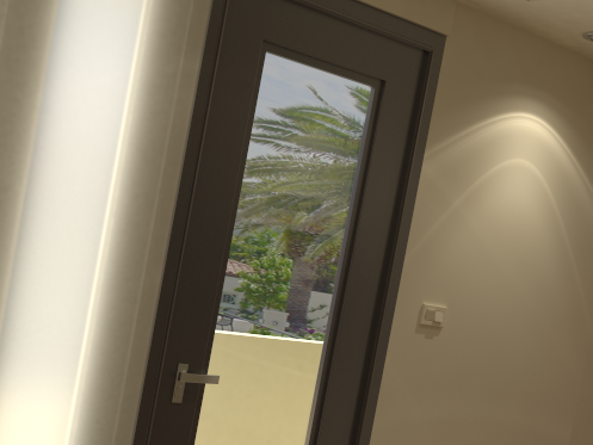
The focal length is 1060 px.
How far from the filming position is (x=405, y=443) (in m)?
4.06

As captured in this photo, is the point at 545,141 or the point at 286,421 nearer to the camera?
the point at 286,421

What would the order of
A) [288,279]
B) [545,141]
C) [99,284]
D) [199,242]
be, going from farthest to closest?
[545,141] → [288,279] → [199,242] → [99,284]

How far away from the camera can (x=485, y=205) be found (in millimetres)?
4199

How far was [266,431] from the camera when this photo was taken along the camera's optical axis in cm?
373

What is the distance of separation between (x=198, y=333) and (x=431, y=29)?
142 cm

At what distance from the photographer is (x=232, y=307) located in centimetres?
360

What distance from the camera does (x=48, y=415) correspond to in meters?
3.16

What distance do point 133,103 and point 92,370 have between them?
2.68 feet

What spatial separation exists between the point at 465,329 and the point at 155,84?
1670 millimetres

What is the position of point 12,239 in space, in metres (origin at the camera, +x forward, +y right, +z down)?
(3.05, -0.80, 0.05)

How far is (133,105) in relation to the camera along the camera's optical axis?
324cm

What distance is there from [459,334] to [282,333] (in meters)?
0.84

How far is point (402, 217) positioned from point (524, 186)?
0.68m

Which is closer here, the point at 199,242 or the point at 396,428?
the point at 199,242

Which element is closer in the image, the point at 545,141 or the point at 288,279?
the point at 288,279

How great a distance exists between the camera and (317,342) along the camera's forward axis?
3.83 meters

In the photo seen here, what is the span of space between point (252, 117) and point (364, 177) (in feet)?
1.74

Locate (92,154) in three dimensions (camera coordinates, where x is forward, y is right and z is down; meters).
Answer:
(3.18, -0.60, -0.20)

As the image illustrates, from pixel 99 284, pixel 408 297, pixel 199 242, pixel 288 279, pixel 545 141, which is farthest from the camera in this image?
pixel 545 141

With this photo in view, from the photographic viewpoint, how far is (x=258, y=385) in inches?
145

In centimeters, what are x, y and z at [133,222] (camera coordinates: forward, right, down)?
(327, -50, 0)

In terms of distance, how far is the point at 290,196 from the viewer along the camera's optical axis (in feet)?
12.1
